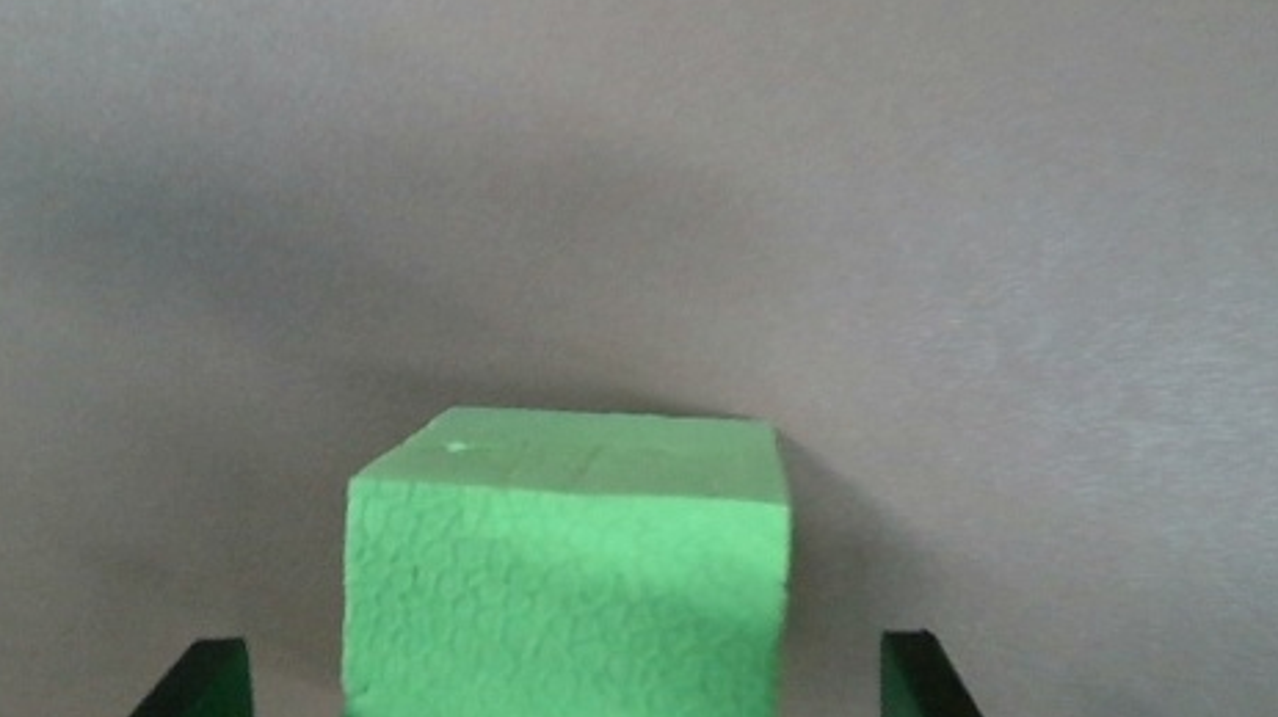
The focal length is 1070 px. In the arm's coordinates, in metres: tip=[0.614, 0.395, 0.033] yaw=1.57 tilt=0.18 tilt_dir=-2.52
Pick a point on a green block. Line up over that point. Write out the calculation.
Green block: at (567, 577)
Where the gripper would land: (568, 646)
Error right in the picture ≈ 0.004 m
Error up in the picture ≈ 0.018 m
Picture right, in the arm's axes = (cos(yaw), sin(yaw)) = (cos(1.57), sin(1.57)) = (0.001, 1.000)
Picture up, in the arm's axes = (-sin(yaw), cos(yaw)) = (-1.000, 0.001)
Move = error right × picture right + error up × picture up = 0.004 × (0.001, 1.000) + 0.018 × (-1.000, 0.001) = (-0.018, 0.004) m
New position = tip + move = (0.614, 0.395) + (-0.018, 0.004) = (0.596, 0.399) m
Length of the move = √((-0.018)² + 0.004²) = 0.018 m
Already lined up (within 0.02 m)? 0.018 < 0.02, so yes
